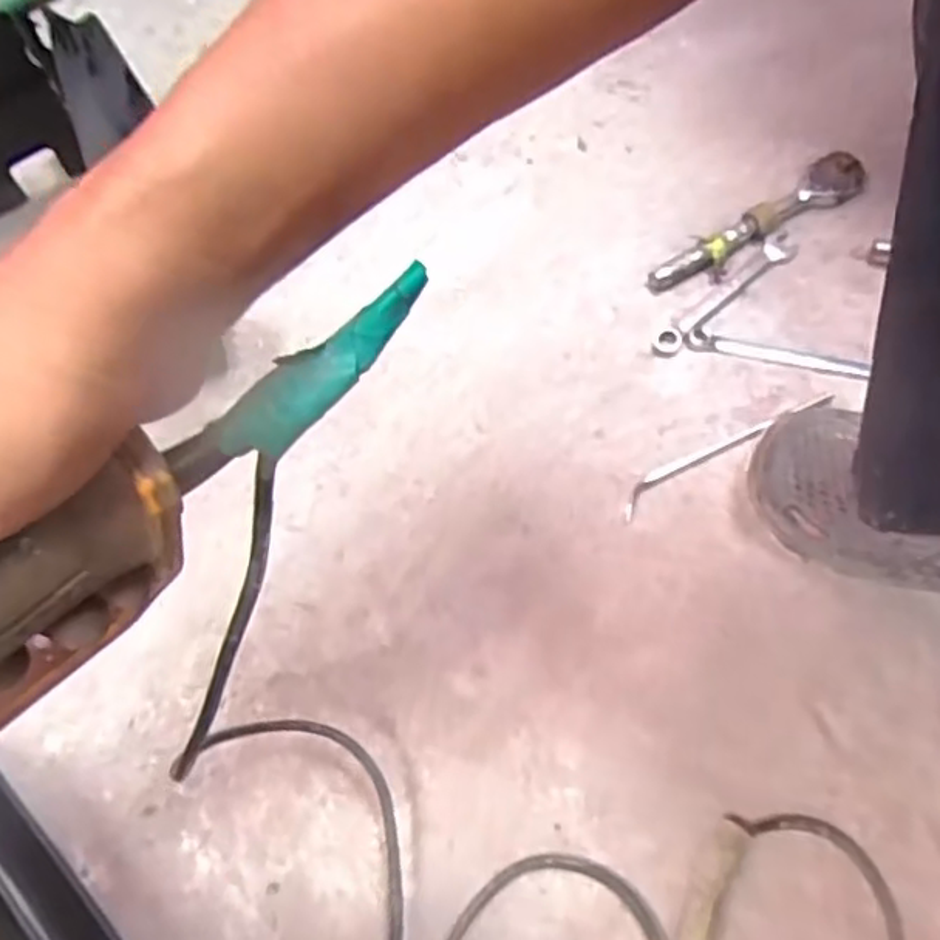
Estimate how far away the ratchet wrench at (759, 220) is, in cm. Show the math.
Edges: (652, 291), (861, 162)
Real size across the line of sight: about 18.8 cm
Size in pixels = sqrt((861 - 652)^2 + (291 - 162)^2) = 246 px
Focal length: about 900 px
Depth = focal length * real size / size in pixels = 900 * 18.8 / 246 = 68.8 cm
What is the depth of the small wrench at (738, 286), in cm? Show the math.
Edges: (654, 354), (786, 239)
Real size across the line of sight: about 12.9 cm
Size in pixels = sqrt((786 - 654)^2 + (354 - 239)^2) = 175 px
Depth = focal length * real size / size in pixels = 900 * 12.9 / 175 = 66.3 cm
